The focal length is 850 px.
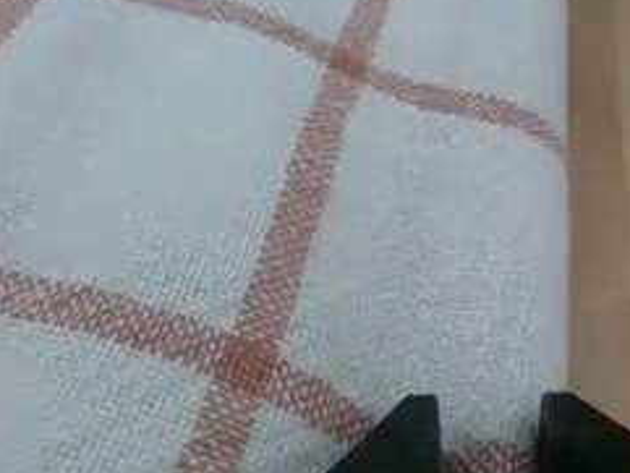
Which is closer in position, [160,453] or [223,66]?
[160,453]

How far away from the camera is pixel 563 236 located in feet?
0.480

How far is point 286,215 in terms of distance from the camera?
5.67 inches

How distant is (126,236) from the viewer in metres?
0.139

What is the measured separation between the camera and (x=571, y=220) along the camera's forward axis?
15.5 cm

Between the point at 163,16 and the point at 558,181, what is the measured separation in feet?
0.287

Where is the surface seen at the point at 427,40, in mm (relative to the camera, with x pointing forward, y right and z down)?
(185, 25, -42)

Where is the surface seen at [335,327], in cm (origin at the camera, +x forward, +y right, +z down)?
(12.7, 0.3, 1.4)

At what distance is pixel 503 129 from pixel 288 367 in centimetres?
7.1

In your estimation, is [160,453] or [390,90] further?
[390,90]

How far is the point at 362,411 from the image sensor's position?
116mm

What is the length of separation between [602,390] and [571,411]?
3.5 centimetres

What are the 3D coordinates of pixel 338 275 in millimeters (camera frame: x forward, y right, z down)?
(135, 4, 6)

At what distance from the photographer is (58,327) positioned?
0.410 feet

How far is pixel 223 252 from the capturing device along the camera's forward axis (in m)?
0.137

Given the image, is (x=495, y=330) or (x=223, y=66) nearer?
(x=495, y=330)

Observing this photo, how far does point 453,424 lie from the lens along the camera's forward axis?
0.374 ft

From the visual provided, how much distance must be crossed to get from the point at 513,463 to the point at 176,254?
6.1cm

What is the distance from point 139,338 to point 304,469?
32mm

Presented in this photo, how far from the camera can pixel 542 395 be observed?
0.107 metres

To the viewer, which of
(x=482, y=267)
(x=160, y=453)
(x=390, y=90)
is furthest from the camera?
(x=390, y=90)

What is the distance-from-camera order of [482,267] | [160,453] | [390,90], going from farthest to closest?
[390,90] > [482,267] > [160,453]

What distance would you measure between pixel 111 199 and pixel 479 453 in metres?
0.073
